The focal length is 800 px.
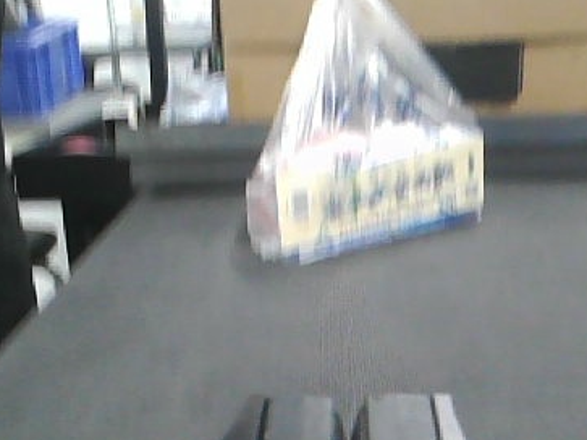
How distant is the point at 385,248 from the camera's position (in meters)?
0.69

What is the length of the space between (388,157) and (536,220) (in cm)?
16.9

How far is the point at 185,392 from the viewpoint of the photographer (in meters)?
0.47

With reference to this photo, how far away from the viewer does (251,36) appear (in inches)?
34.11

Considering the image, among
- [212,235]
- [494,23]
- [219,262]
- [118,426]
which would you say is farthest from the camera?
[494,23]

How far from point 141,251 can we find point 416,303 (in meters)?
0.27

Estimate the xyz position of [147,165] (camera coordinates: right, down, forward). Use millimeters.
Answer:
(-161, -60, 893)

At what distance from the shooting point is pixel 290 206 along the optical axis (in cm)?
65.8

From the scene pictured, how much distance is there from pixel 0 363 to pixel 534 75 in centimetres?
65.3

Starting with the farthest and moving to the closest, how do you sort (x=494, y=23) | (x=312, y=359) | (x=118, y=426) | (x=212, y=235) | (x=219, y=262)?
1. (x=494, y=23)
2. (x=212, y=235)
3. (x=219, y=262)
4. (x=312, y=359)
5. (x=118, y=426)

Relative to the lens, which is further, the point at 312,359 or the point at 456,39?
the point at 456,39

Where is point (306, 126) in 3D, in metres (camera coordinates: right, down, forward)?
(0.011, -0.079, 0.674)

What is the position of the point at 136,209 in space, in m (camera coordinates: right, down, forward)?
(-0.167, -0.011, 0.861)

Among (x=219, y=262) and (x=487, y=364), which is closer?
(x=487, y=364)

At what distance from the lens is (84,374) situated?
0.50 metres

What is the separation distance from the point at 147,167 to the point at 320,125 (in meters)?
0.28

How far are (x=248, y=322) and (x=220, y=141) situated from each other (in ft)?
1.19

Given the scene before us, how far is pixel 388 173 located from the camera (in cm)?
69.8

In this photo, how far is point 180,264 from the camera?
2.245 feet

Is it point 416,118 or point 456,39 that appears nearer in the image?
point 416,118

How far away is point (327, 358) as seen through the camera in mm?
502

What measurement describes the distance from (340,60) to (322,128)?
0.225ft

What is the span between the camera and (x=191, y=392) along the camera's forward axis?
1.545ft
